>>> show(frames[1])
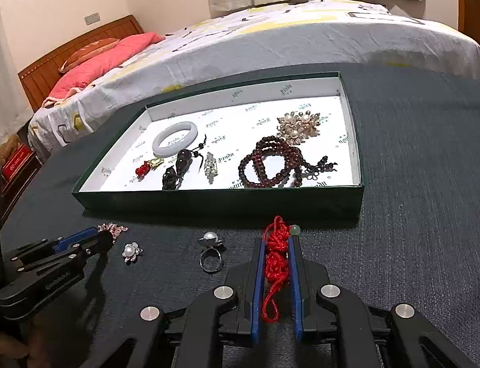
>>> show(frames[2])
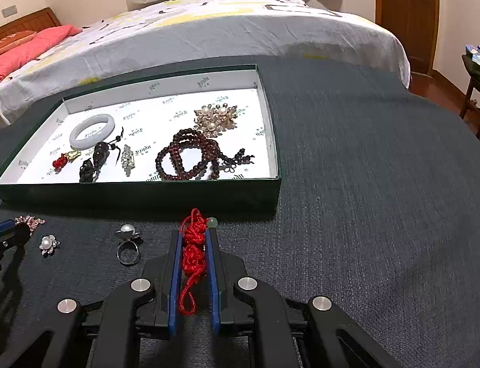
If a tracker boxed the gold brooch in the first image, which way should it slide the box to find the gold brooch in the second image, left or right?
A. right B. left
B.
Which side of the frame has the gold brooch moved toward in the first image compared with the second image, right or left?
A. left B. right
B.
